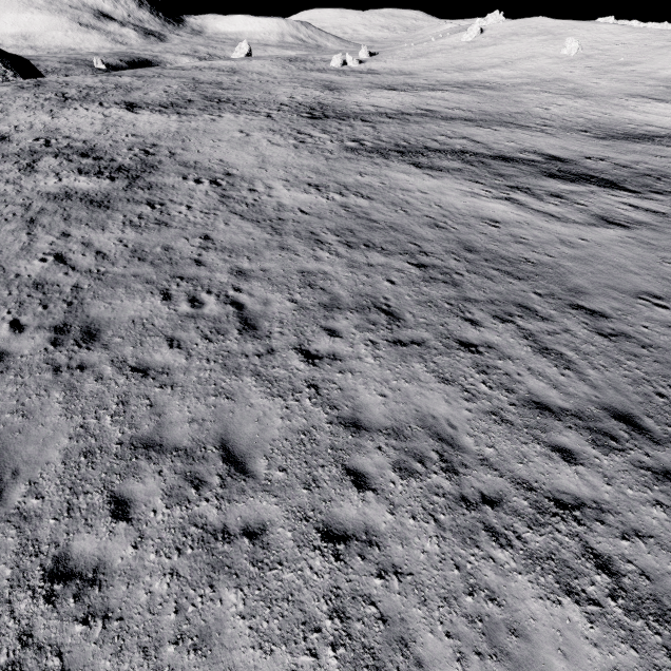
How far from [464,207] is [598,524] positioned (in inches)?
567

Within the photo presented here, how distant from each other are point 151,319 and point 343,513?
24.0 feet

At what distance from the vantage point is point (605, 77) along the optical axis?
50.1 metres

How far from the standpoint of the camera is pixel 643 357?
8.84m

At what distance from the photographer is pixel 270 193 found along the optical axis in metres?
17.1

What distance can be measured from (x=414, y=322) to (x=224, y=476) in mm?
6260

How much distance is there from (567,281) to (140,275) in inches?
564

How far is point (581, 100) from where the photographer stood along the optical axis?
42.4m

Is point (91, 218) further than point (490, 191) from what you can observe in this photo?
No

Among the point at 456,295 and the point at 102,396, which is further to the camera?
the point at 456,295

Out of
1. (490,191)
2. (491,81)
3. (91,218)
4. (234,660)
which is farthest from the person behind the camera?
(491,81)

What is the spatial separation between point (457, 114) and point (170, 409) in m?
42.7

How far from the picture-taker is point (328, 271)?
11.6m

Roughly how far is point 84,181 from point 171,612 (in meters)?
20.7

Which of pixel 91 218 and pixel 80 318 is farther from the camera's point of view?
pixel 91 218

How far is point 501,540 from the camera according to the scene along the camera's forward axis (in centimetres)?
550

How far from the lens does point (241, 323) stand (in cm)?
940

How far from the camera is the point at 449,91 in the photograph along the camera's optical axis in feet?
158

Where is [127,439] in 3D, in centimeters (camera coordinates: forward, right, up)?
(665, -411, -205)

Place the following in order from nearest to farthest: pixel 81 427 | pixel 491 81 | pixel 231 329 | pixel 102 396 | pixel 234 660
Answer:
pixel 234 660 → pixel 81 427 → pixel 102 396 → pixel 231 329 → pixel 491 81

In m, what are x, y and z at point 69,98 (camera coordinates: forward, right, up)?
(37.69, -29.90, 26.57)

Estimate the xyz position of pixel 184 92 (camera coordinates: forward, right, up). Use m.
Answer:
(44.73, -20.15, 32.35)

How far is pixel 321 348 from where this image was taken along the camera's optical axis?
8.73 meters
